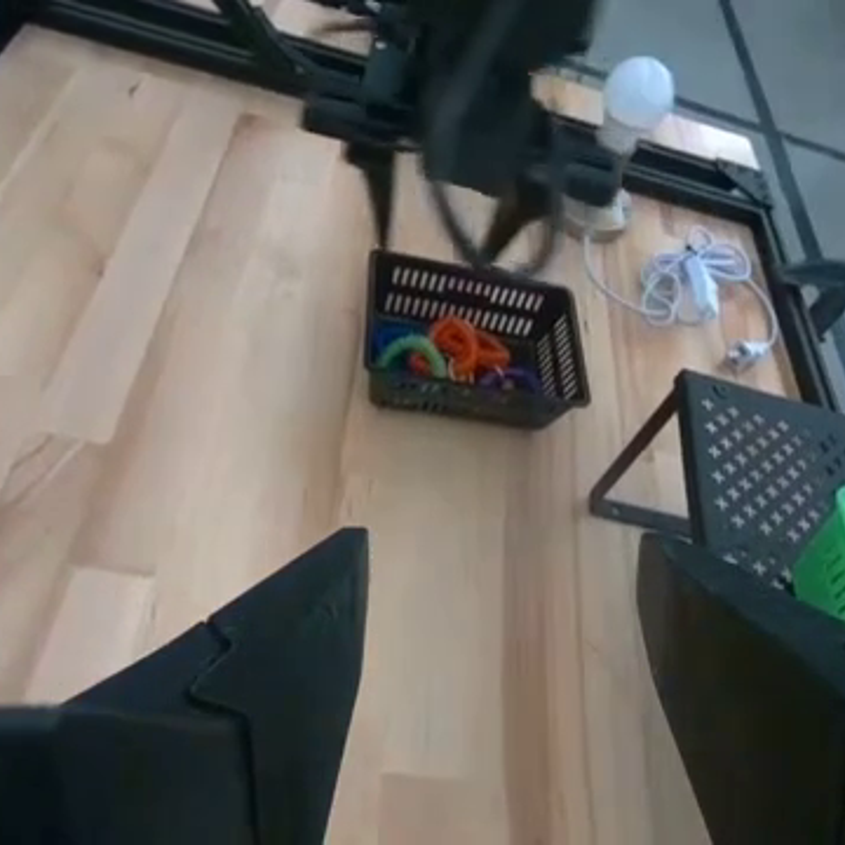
How far am I from the green basket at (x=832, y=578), measured at the fingertips? Use cm. -> 27.2
